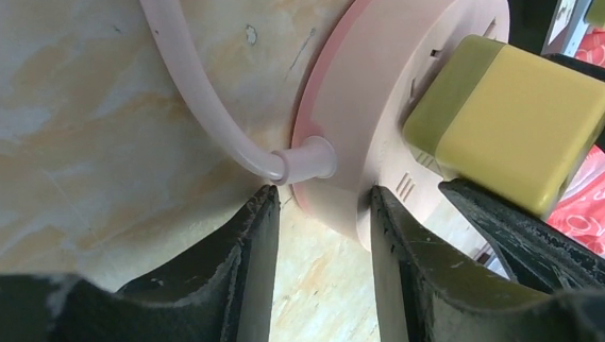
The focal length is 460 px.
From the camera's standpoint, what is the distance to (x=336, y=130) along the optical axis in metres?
0.138

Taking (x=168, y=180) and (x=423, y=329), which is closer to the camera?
(x=423, y=329)

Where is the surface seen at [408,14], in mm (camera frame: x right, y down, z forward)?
(32, -47, 132)

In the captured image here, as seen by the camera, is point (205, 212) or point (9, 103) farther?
point (205, 212)

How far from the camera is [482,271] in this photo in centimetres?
8.3

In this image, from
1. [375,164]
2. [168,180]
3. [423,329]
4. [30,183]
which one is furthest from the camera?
[375,164]

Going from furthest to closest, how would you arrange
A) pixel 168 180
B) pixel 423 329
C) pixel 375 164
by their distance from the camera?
pixel 375 164
pixel 168 180
pixel 423 329

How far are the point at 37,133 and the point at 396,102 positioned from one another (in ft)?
0.294

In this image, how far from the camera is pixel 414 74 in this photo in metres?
0.132

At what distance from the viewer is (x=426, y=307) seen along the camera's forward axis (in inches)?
2.75

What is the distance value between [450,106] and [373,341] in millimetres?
270

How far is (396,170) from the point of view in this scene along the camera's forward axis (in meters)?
0.152

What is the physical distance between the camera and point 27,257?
9.8cm

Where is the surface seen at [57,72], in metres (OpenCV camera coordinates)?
(-0.045, -0.018, 0.085)

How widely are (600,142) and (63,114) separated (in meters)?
0.158

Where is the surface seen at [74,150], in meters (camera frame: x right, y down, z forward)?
(-0.046, -0.004, 0.095)

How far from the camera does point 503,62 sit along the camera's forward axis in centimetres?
12.9

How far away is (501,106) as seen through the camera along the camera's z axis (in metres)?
0.125

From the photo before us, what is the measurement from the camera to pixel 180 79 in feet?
0.334

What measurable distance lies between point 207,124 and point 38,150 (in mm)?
36

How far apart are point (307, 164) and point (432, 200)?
0.081 meters

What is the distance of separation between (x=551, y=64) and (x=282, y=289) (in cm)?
13.3

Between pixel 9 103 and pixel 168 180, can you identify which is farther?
pixel 168 180
